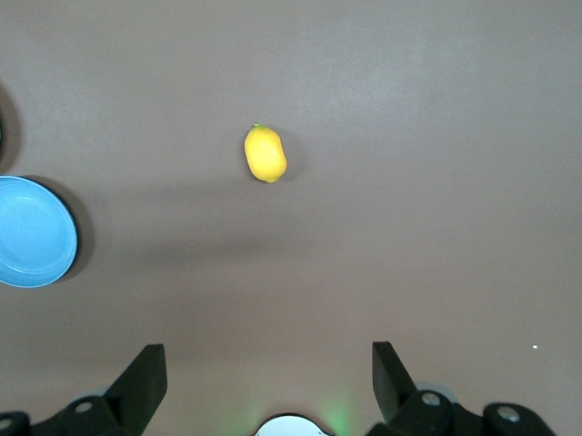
Prompt: left or right to line up w/ the lemon?
Response: left

Prompt: Along the direction of approach, how far does the lemon lie ahead of the tips?
Response: about 36.8 cm

